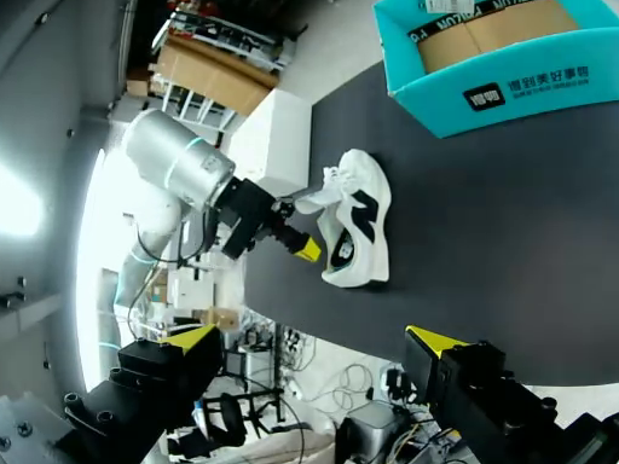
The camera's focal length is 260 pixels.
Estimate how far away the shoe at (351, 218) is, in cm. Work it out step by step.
Real span ~ 23.5 cm
Endpoints: (332, 168), (374, 279)
Span in pixels = sqrt((374 - 332)**2 + (279 - 168)**2) = 119 px
Depth = focal length * real span / span in pixels = 260 * 23.5 / 119 = 51.3 cm
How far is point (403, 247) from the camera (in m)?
0.45
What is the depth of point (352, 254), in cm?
47.0
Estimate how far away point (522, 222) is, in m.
0.28
